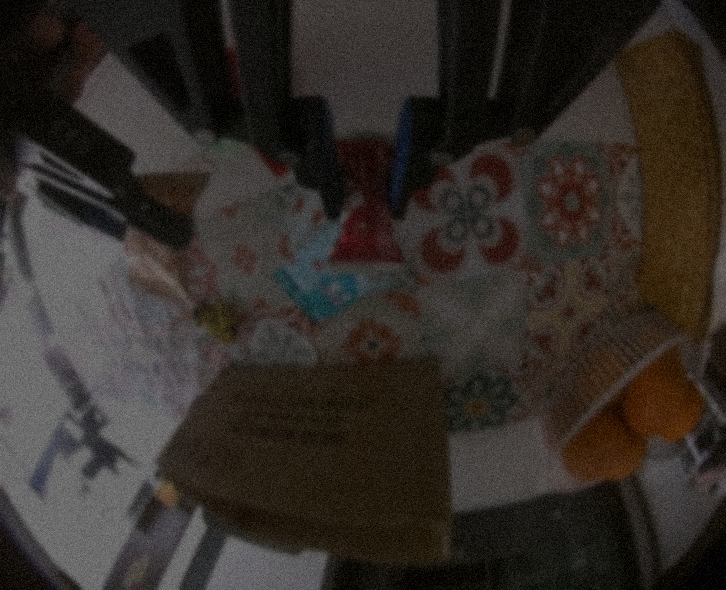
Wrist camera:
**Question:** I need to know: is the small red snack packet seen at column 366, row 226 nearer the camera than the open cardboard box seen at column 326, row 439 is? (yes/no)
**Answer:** yes

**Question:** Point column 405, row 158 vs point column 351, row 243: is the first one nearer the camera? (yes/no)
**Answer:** yes

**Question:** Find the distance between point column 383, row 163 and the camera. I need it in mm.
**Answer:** 108

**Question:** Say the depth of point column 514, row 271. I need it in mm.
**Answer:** 200

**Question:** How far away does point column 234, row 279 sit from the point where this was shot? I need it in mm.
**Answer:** 238

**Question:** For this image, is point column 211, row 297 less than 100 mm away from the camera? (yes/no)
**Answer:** no

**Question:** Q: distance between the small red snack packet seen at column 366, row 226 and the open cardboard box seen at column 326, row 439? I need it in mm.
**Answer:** 144

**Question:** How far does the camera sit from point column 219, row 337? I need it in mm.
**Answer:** 251

